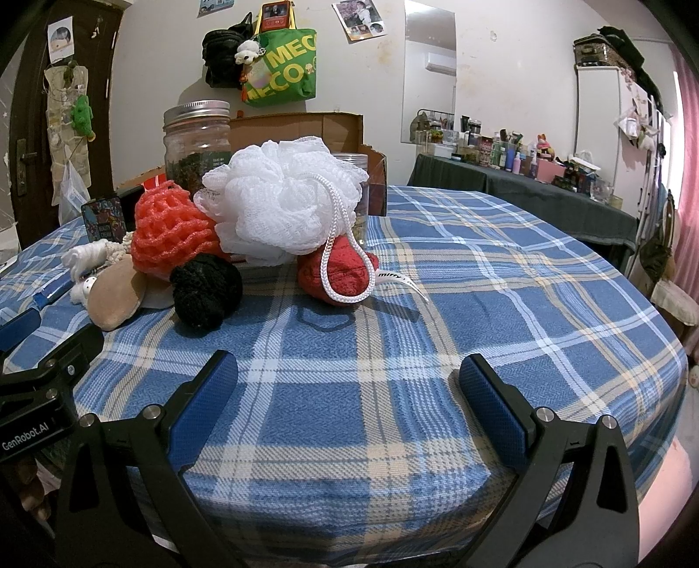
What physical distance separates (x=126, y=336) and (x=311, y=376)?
111 mm

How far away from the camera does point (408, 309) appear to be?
152mm

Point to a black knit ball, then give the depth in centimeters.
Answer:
(205, 291), 12.2 centimeters

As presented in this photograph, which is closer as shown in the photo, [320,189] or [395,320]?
[320,189]

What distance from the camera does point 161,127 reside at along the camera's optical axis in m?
1.07

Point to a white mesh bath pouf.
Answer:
(284,206)

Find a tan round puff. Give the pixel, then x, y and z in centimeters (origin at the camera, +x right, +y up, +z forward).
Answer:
(115, 297), at (-14.3, -1.2, 12.0)

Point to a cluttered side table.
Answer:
(524, 175)

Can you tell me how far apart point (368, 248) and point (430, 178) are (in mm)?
1063

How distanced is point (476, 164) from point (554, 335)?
4.048 feet

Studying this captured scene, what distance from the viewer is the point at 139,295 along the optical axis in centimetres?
12.9

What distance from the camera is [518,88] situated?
3.502ft

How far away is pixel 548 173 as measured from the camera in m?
1.06

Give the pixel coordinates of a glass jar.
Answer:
(199, 144)

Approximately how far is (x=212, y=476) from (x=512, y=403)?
99 mm

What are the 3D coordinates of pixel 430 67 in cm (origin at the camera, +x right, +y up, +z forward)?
(44.2, 111.4, 104.4)

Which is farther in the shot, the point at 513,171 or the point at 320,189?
the point at 513,171

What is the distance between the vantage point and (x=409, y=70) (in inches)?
41.54

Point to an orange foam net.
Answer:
(173, 230)

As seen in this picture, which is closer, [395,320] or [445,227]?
[395,320]

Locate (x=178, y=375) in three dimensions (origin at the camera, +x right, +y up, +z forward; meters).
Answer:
(-0.076, -0.044, 0.099)

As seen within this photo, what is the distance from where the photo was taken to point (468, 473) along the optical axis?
6.5 cm

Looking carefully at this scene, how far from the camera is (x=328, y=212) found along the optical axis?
121mm
